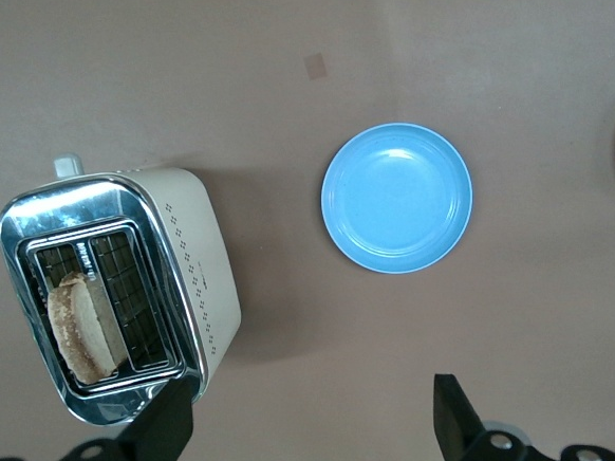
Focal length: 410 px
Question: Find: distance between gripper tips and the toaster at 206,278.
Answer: 323 millimeters.

